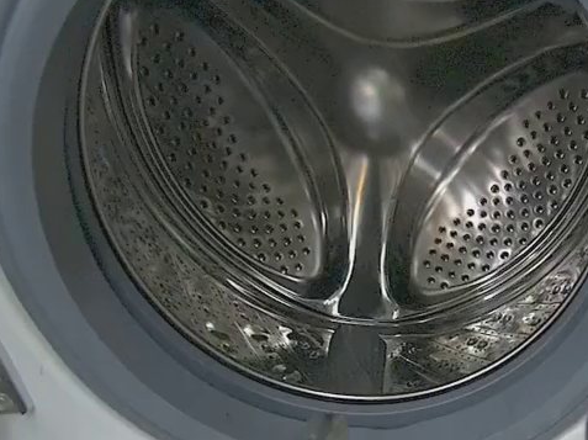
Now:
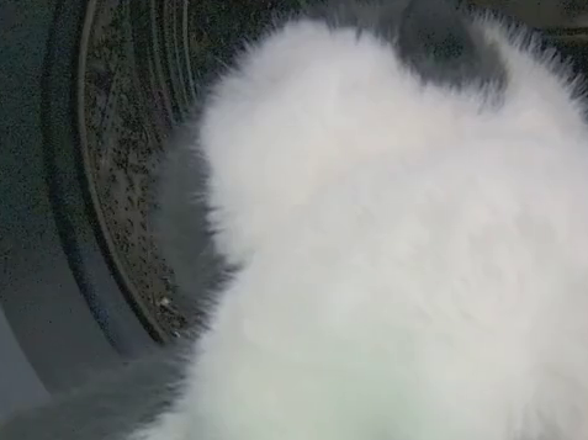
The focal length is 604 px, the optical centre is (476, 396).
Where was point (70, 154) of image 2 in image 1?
[87, 197]
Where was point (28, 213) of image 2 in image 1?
[72, 236]
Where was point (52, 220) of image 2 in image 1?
[85, 241]
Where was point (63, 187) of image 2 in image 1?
[87, 219]
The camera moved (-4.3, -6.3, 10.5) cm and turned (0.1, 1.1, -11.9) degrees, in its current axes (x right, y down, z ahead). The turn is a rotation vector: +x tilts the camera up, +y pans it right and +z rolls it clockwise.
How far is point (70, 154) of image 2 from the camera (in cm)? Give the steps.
Same point in image 1: (87, 197)
Lens distortion: too large to triangulate
Depth ≈ 22.4 cm
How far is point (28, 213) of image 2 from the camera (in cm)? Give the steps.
Same point in image 1: (72, 236)
Lens distortion: too large to triangulate
Depth ≈ 19.7 cm
